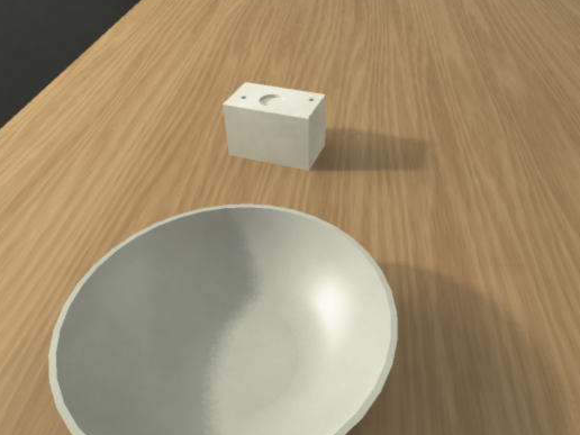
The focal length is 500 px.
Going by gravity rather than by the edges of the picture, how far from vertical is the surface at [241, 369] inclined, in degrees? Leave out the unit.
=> 90
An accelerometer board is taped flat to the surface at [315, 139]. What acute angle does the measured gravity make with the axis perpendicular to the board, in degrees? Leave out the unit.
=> 90
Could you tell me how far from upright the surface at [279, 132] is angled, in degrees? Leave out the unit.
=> 0
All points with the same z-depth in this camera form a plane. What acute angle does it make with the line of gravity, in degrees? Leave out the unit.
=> 40
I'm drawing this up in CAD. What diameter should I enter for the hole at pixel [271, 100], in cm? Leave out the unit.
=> 2
